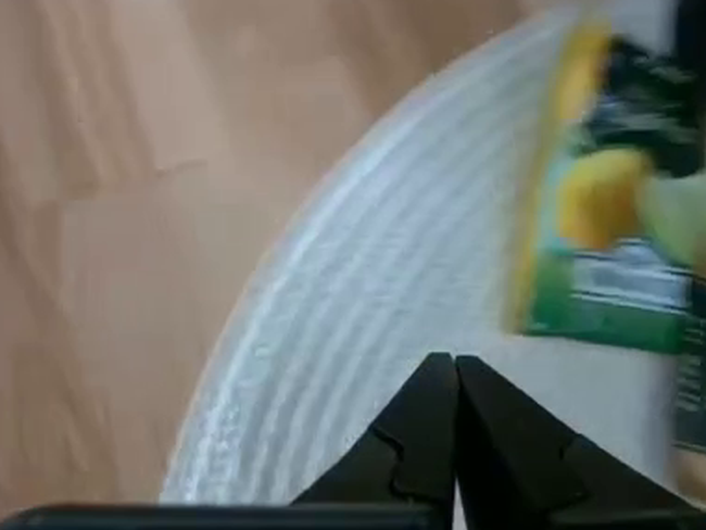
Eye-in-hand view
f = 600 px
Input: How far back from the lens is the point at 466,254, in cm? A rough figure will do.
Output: From the lens, the point at 466,254 is about 14 centimeters away.
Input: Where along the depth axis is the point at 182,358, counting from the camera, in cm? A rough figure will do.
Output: From where the picture was taken, the point at 182,358 is about 13 centimeters away.
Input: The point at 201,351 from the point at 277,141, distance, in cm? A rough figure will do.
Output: The distance of the point at 201,351 from the point at 277,141 is about 5 centimeters.
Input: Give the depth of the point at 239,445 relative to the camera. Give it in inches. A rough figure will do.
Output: Along the camera's viewing axis, the point at 239,445 is 5 inches out.
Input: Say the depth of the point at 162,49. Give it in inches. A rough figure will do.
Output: From the viewpoint of this photo, the point at 162,49 is 6 inches away.
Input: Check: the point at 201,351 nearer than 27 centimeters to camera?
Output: Yes.
